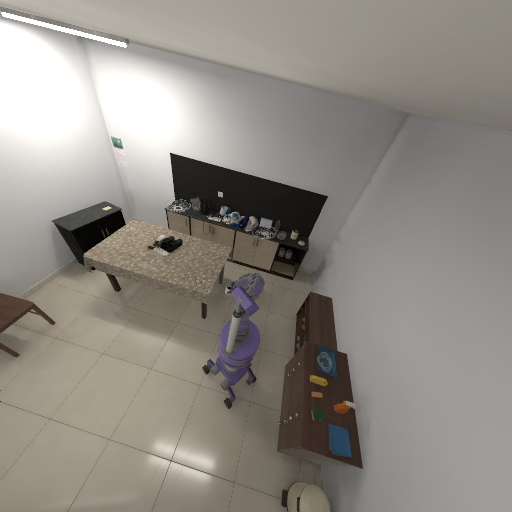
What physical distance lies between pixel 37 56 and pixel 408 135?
3984 millimetres

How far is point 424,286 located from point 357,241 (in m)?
1.222

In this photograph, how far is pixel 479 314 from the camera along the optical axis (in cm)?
92.9

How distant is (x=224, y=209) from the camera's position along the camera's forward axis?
333.2cm

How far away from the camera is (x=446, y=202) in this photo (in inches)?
51.00

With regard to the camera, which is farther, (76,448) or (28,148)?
(28,148)

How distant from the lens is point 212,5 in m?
0.260

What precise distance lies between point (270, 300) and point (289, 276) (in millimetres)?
660

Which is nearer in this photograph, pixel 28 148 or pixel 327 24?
pixel 327 24

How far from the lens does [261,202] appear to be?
10.211ft

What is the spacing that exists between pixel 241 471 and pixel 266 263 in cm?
257.9

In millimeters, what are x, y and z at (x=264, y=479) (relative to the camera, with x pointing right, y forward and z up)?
(78, 1741, -2061)

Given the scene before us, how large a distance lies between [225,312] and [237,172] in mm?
2150

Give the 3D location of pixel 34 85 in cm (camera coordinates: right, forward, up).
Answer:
(-237.4, 202.4, 182.8)

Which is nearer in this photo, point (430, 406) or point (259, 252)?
point (430, 406)

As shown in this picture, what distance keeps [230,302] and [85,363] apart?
181.9cm

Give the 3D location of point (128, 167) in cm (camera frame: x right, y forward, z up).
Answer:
(-219.5, 325.1, 152.4)

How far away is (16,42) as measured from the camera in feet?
5.985

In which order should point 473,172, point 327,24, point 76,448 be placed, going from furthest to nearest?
point 76,448 > point 473,172 > point 327,24

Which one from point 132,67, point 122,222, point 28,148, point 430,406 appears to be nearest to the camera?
point 430,406

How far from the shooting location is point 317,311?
2.463m

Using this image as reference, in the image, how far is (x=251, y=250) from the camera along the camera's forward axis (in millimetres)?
3387

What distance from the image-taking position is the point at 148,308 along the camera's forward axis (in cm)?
271.2
